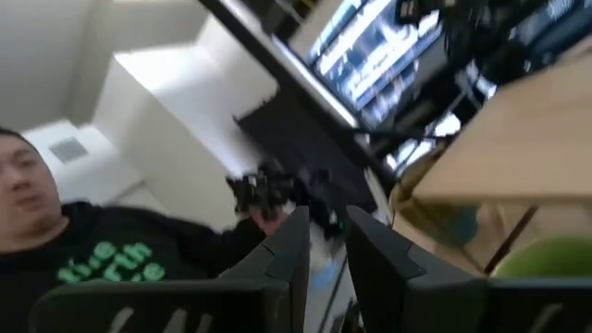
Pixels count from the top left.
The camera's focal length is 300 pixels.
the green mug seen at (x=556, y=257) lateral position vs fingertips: right by 18.0 centimetres
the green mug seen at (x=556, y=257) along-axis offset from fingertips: 8.9 centimetres
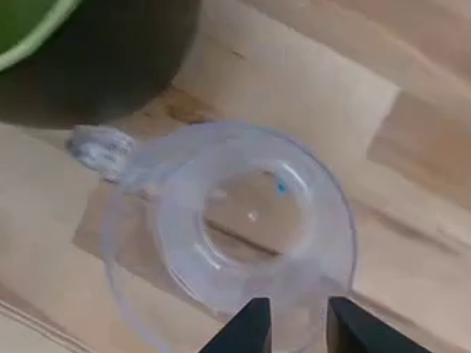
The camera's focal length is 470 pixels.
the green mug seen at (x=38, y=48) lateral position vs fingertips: left by 6.1 centimetres
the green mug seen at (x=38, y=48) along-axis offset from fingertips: 2.0 centimetres
